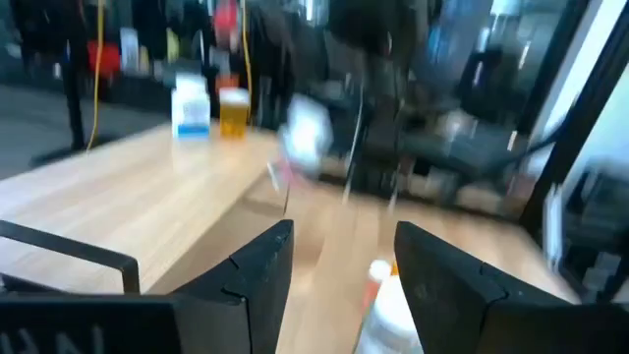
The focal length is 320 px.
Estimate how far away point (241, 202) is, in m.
0.341
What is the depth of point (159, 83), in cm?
202.1
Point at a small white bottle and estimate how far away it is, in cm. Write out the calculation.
Position in the image: (191, 97)
Opposite edges: (172, 106), (209, 106)
Size in pixels = 209 - 172 = 37 px
Physical size ≈ 5.2 cm
Depth = focal length × physical size / size in pixels = 320 × 5.2 / 37 = 45.0 cm
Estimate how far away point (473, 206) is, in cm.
74.0
